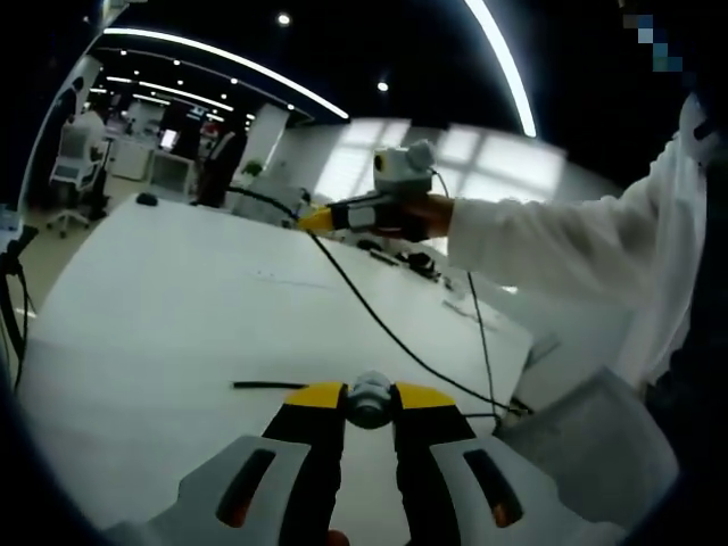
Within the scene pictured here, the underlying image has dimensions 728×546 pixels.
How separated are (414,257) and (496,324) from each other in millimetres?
760

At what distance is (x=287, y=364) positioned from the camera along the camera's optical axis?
323 mm

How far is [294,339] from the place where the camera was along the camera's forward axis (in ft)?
1.28

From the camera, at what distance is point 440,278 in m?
1.78

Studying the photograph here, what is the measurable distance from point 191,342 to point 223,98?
6574mm

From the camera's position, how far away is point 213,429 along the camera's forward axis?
0.546 feet

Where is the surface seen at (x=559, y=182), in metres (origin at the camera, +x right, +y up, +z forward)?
(2.021, 0.976, 1.804)

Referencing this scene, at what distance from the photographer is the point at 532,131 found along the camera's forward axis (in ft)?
5.49

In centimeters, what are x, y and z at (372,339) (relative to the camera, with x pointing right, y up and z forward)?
(1.0, -14.2, 51.6)

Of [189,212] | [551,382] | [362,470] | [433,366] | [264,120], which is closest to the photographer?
[362,470]

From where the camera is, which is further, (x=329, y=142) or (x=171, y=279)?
(x=329, y=142)

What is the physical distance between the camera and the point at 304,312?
1.625 ft

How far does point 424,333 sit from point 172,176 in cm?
208.8

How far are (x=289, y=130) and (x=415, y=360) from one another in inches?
271.56

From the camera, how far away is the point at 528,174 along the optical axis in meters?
2.04

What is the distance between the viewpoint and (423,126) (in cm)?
295.1

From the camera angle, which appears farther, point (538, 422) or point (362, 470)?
point (538, 422)
